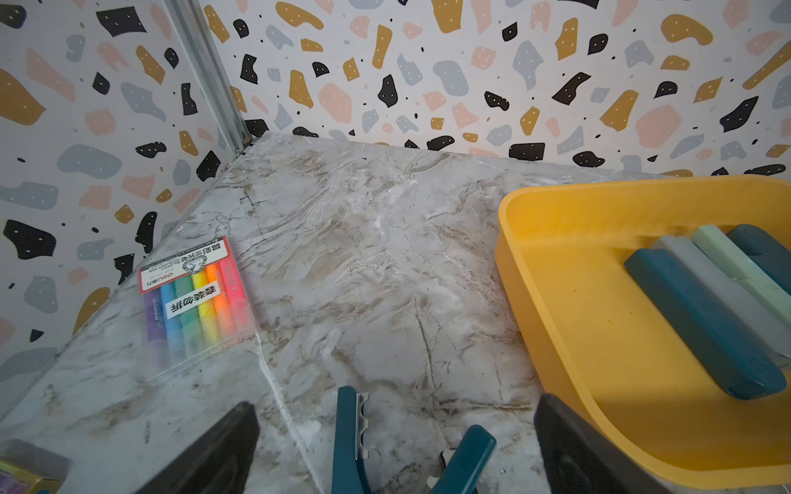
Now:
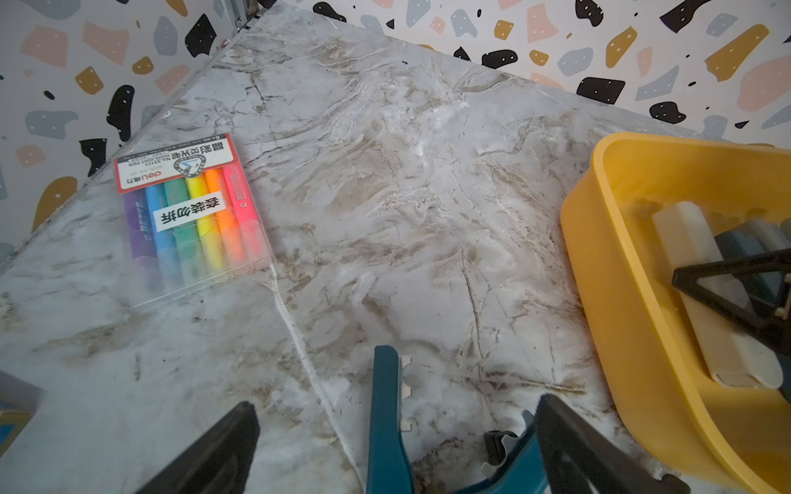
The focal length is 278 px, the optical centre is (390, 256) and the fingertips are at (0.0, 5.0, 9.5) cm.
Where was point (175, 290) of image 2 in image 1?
[179, 363]
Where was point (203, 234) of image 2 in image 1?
[203, 316]
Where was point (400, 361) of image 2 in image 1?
[360, 398]
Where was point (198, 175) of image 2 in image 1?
[201, 270]
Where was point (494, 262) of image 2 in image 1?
[443, 304]
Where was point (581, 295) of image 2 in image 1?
[516, 321]
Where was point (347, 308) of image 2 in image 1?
[318, 361]
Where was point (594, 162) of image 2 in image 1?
[499, 216]
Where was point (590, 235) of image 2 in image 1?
[507, 271]
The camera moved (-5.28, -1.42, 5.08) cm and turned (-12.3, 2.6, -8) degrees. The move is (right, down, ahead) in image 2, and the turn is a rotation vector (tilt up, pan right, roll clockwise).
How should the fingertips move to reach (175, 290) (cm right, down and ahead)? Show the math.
Match in image 1: (179, 363)
Lens distortion: small, but non-square pixels can throw off triangulation
Depth ≈ 19.7 cm
Right of the camera ≈ -15.3 cm
Down from the camera ≈ 2.2 cm
From the fingertips = (right, down, depth) - fingertips = (-15.3, 2.2, 19.7) - (0.0, 5.0, 9.5) = (-15.3, -2.8, 10.2) cm
Would closing now pinch that exact spot? no
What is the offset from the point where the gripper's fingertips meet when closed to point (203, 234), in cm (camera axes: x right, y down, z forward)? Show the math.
Match in image 1: (203, 316)
Lens distortion: small
Corrected for the turn = (203, 316) rotated by (12.3, -2.6, 8) degrees = (184, 229)
Disparity in x = 184 - 203 = -19 px
Pixels from centre = 184 - 390 = -206 px
Depth = (focal length * move right - pixels from centre * move ahead) / disparity = (278 * (-5.28) - (-206) * 5.08) / (-19) = (-1467.84 - (-1046.48)) / (-19) = -421.36 / (-19) = 22.2 cm
Right of the camera = (x - centre x) * depth / focal length = (203 - 390) * 22.2 / 278 = -14.9 cm
Down from the camera = (y - centre y) * depth / focal length = (234 - 256) * 22.2 / 278 = -1.8 cm
From the fingertips = (right, down, depth) - fingertips = (-14.9, -1.8, 22.2) - (0.0, 5.0, 9.5) = (-14.9, -6.8, 12.7) cm
Would closing now pinch that exact spot? no
